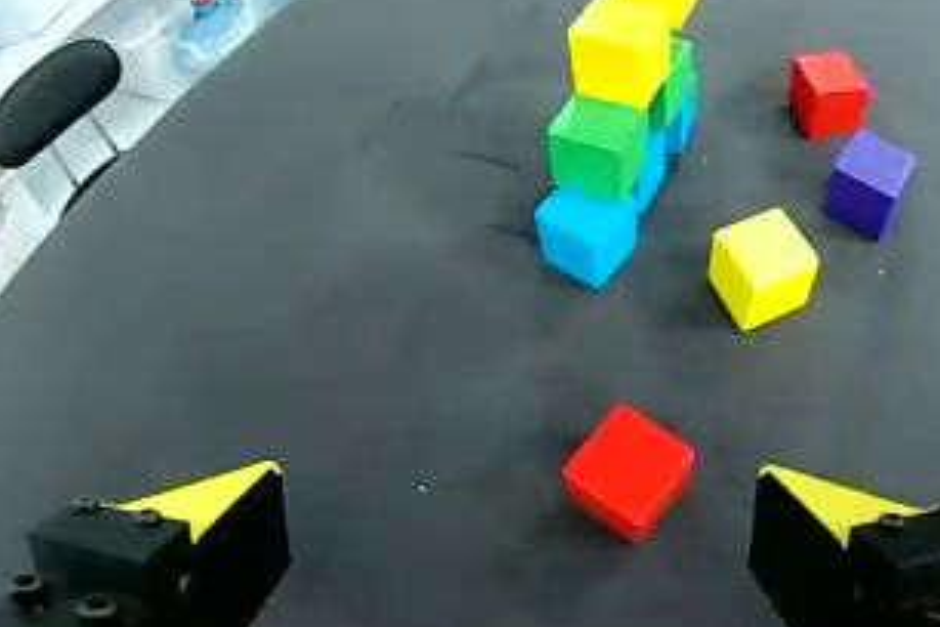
Is the green cube at pixel x=597, y=145 too wide for gripper fingers that max out at 0.06 meters?
A: No
B: Yes

A

Is the red plastic cube at pixel x=631, y=468 down or up from the green cube at pixel x=597, y=145, going by the image?
A: up
B: down

B

Which side of the image would the red plastic cube at pixel x=631, y=468 move toward on its way to the purple cube at pixel x=870, y=176, the left or the right?
A: left
B: right

B

To place the green cube at pixel x=597, y=145 at the purple cube at pixel x=870, y=176, which direction across the image would it travel, left or right?
A: left
B: right

B

